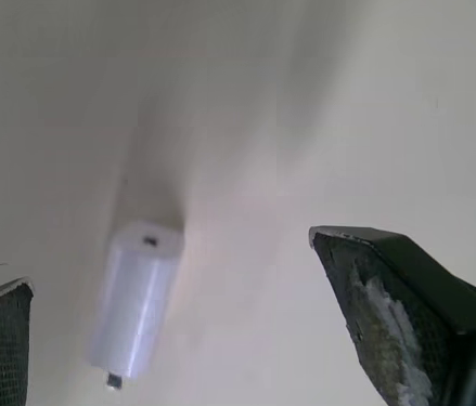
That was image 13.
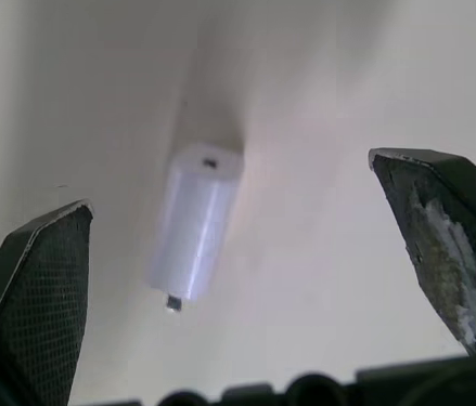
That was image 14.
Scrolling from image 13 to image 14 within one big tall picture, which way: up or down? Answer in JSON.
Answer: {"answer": "down"}
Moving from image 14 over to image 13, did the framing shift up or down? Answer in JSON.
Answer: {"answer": "up"}
